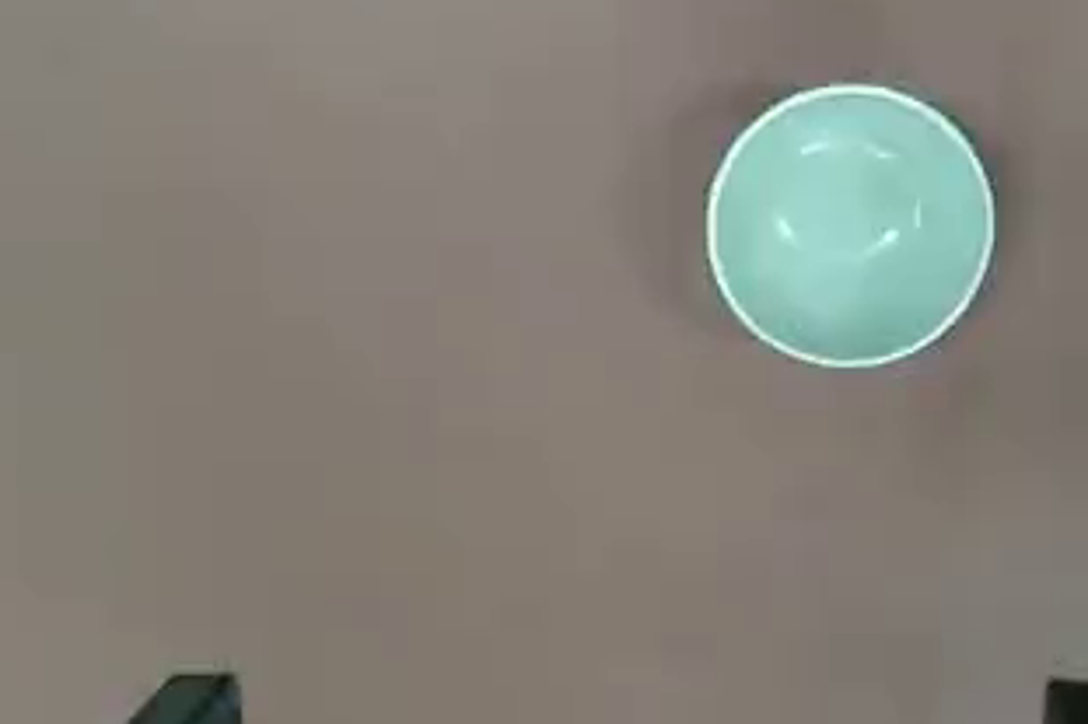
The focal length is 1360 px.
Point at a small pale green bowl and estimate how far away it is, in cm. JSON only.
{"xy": [851, 208], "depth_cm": 61.0}
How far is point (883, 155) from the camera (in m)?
0.599
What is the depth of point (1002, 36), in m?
0.610
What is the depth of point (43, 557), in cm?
65.7
